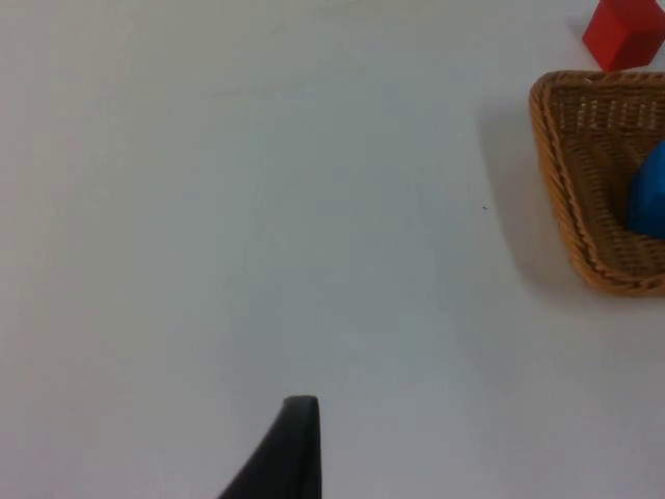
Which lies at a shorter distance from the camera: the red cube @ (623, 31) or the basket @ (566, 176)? the basket
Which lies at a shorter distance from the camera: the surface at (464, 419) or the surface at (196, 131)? the surface at (464, 419)
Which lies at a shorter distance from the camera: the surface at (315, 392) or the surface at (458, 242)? the surface at (315, 392)
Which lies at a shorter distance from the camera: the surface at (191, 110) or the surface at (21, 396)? the surface at (21, 396)
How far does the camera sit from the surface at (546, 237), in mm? around 502 millimetres
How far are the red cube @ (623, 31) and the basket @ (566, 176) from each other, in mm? around 198 millimetres
